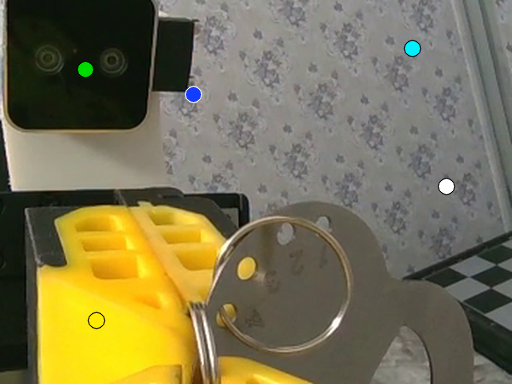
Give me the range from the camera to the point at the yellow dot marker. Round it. 10 centimetres
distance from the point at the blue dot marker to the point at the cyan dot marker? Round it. 31 centimetres
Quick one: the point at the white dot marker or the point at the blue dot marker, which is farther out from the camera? the point at the white dot marker
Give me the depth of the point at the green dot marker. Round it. 16 centimetres
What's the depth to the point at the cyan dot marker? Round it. 80 centimetres
